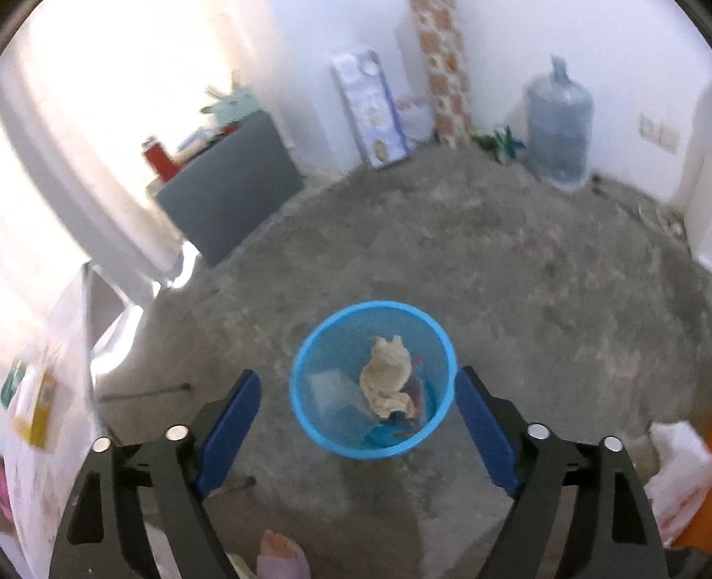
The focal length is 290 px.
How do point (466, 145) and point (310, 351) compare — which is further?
point (466, 145)

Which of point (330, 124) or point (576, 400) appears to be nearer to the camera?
point (576, 400)

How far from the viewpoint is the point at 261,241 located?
1.091 m

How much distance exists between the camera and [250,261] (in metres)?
1.030

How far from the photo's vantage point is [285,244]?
40.47 inches

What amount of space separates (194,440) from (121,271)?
1.237 meters

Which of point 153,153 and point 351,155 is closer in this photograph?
point 153,153

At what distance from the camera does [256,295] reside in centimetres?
90.5

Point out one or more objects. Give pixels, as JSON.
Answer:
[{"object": "blue mesh wastebasket", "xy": [373, 380]}, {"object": "basket", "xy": [304, 404]}]

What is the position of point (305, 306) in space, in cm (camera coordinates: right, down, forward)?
(-14.1, 4.7, 81.5)

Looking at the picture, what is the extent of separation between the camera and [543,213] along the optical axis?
2.571ft

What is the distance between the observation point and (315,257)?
3.069 ft

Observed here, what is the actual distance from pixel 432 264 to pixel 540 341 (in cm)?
35.6

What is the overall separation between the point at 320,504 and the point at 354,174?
1193mm

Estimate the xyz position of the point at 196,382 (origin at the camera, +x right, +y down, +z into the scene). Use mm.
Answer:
(-482, 275, 755)

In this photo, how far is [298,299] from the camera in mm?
841

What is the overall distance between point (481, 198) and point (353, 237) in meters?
0.460

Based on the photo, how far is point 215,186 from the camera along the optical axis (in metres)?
0.947
